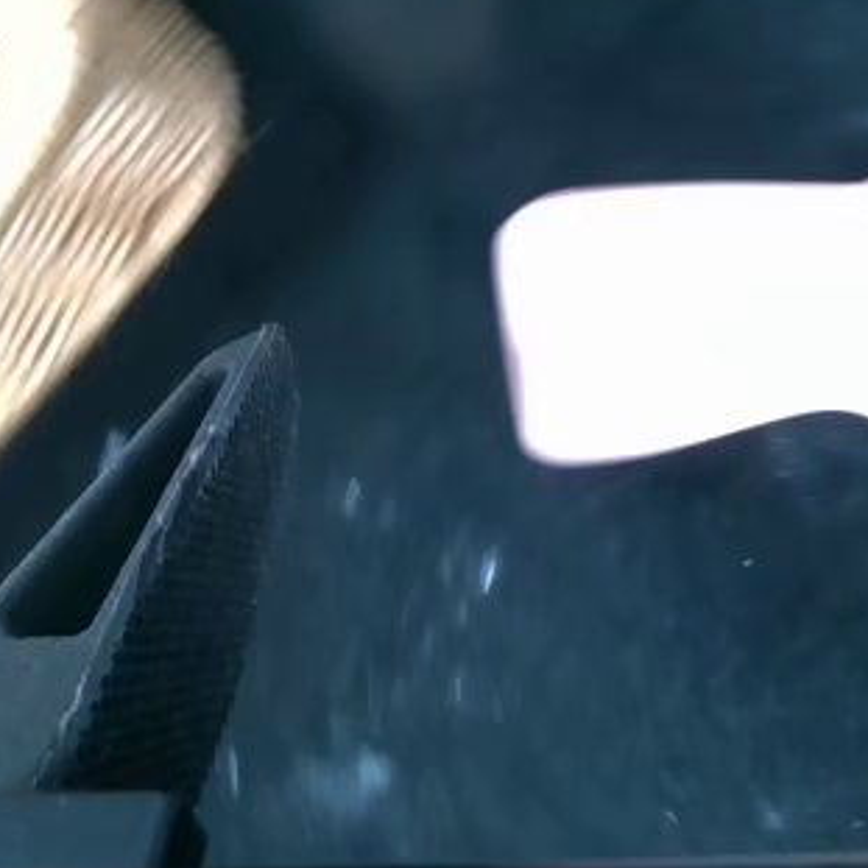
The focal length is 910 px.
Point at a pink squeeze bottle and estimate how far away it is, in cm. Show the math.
Position in the image: (766, 322)
Endpoints: (793, 182), (816, 412)
Size in pixels = √((816 − 793)² + (412 − 182)²) = 231 px
True size ≈ 4.6 cm
Depth = focal length × true size / size in pixels = 910 × 4.6 / 231 = 18.1 cm
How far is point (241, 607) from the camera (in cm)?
10.0
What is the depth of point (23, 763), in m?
0.063
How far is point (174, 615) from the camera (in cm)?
8.3
